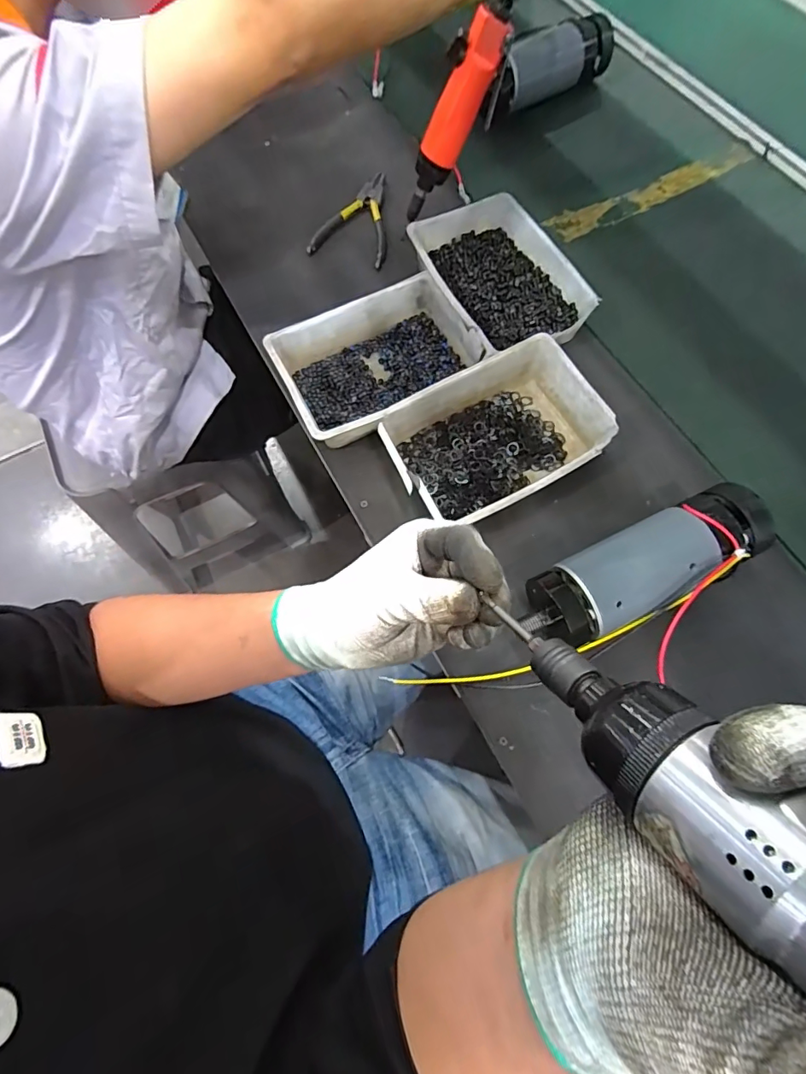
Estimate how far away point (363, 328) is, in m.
0.489
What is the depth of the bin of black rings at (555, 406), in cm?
48.2
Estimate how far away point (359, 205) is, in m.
0.611
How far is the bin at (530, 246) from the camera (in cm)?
55.8
